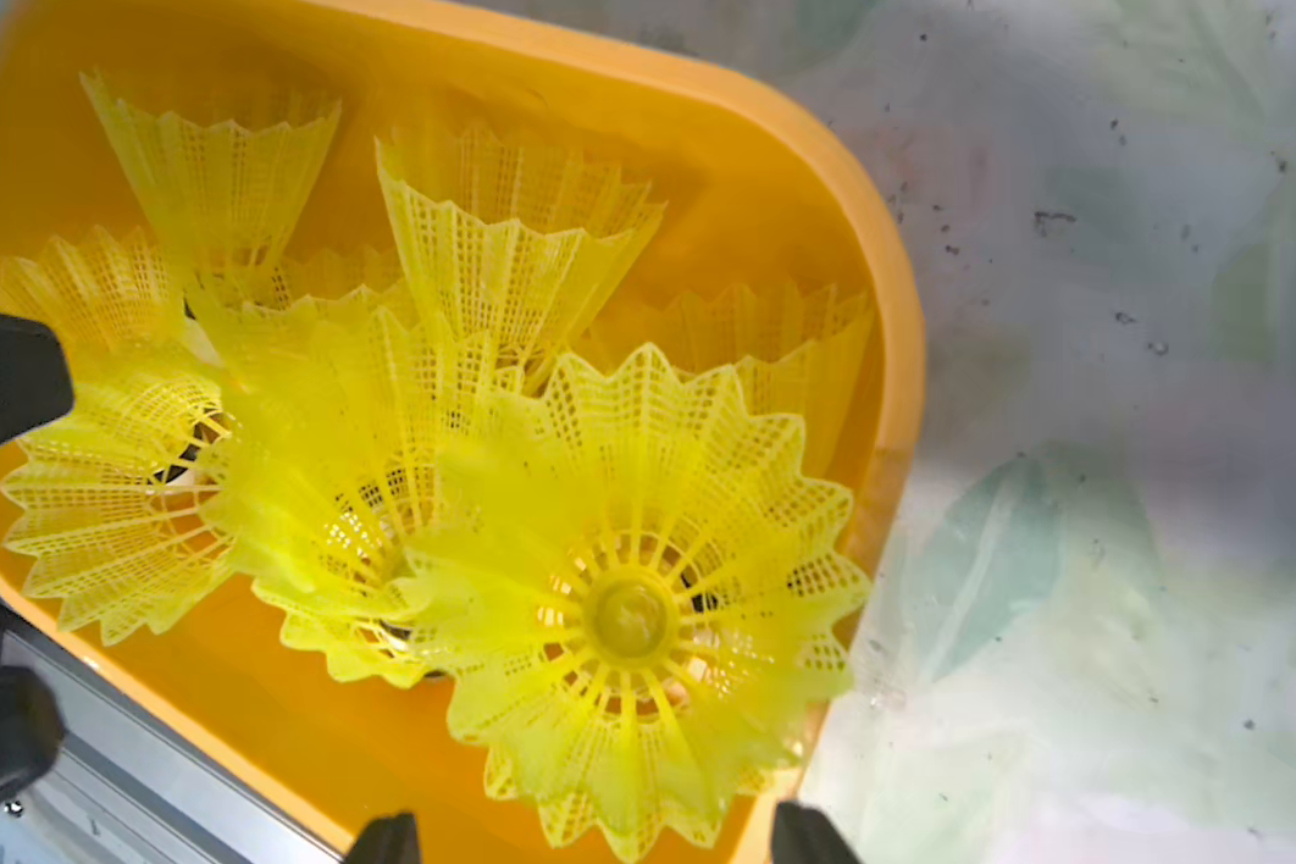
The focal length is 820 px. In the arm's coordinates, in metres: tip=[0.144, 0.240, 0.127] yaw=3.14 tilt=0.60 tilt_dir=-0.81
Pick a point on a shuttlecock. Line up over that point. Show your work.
Shuttlecock: pixel (635, 622)
Where the gripper would land: (682, 697)
Gap right in the image: about -0.009 m
Gap up in the image: about 0.010 m
Image right, in the arm's axes = (cos(yaw), sin(yaw)) = (cos(3.14), sin(3.14)) = (-1.000, 0.002)
Image up, in the arm's axes = (-sin(yaw), cos(yaw)) = (-0.002, -1.000)
Move = gap right * image right + gap up * image up = -0.009 * (-1.000, 0.002) + 0.010 * (-0.002, -1.000) = (0.009, -0.010) m
Goal = tip + move = (0.144, 0.240) + (0.009, -0.010) = (0.153, 0.230) m
Length of the move = sqrt(0.009^2 + (-0.010)^2) = 0.013 m
Lined up before moving (within 0.02 m)? 0.013 < 0.02, so yes
